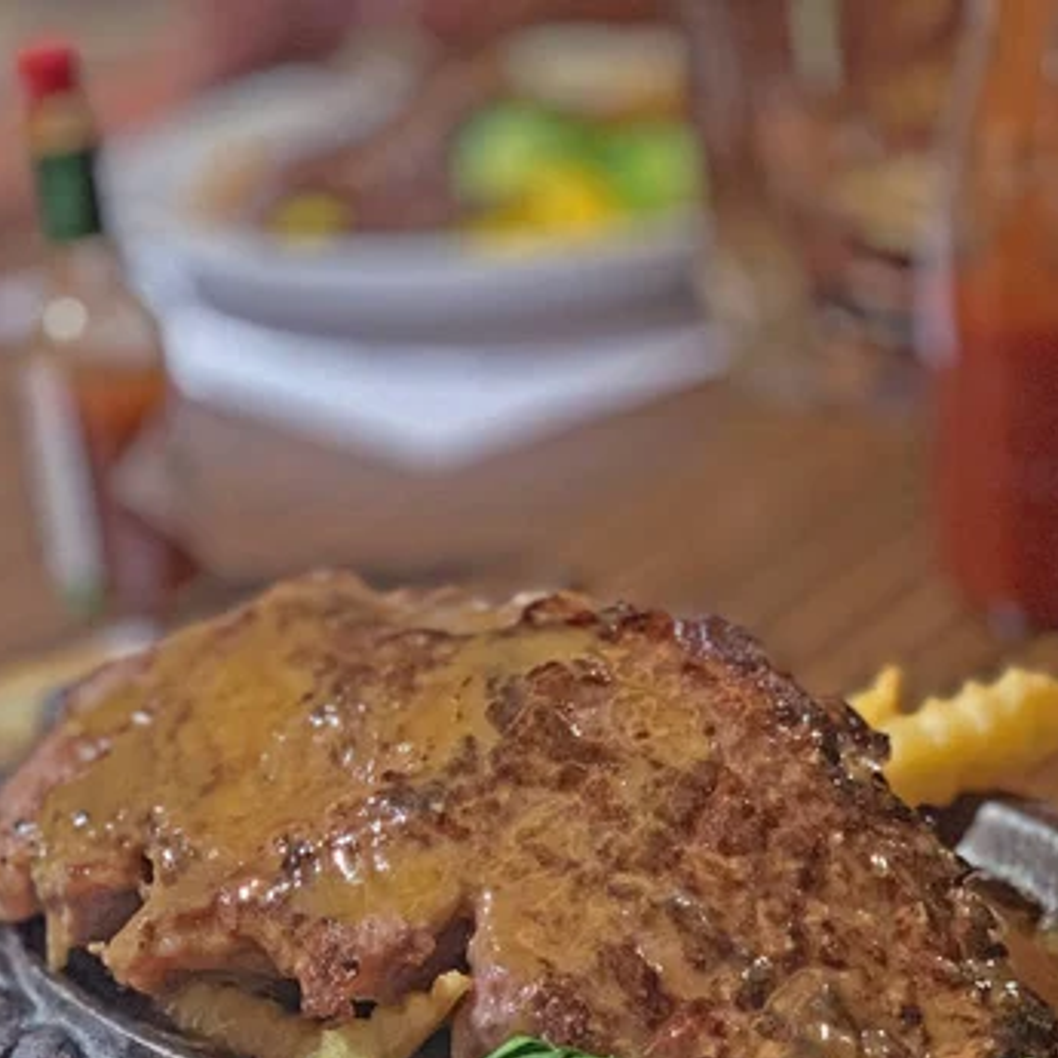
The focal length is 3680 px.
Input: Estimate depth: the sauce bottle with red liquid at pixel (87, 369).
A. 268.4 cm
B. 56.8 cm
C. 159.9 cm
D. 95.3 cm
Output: D
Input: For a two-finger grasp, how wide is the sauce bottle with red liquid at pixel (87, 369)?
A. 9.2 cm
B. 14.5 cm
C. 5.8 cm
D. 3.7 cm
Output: D
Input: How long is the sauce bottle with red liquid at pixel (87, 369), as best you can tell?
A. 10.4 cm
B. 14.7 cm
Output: B
